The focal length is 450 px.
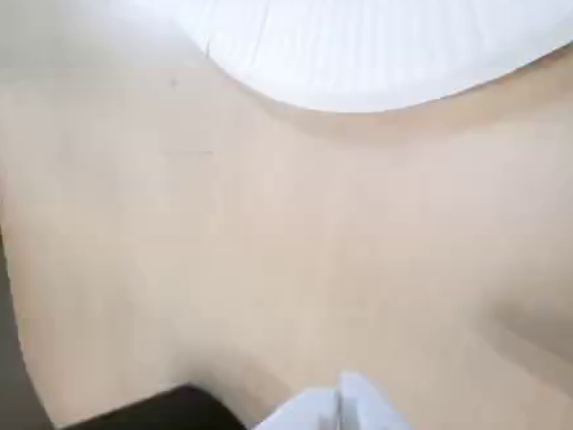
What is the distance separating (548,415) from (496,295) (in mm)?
24

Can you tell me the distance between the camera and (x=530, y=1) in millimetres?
78

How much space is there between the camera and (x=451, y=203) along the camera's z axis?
94mm

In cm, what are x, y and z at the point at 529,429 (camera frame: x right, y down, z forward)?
(4.7, 4.2, 9.5)

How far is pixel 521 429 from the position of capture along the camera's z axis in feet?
0.314

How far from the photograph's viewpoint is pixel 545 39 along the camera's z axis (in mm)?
79

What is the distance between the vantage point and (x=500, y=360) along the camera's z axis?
95mm

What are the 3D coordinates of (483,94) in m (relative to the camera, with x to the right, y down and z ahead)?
(0.035, -0.022, 0.088)

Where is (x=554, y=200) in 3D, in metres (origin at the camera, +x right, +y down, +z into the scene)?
(0.045, -0.002, 0.084)

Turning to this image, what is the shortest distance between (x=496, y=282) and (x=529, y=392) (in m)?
0.022

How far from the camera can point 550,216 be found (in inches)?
3.35

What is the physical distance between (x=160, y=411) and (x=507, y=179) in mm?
146

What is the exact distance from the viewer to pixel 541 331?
0.295 feet

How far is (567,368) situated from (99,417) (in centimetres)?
15.1

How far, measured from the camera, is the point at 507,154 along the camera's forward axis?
0.285ft

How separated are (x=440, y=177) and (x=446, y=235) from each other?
0.012 meters

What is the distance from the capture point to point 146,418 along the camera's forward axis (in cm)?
16.4
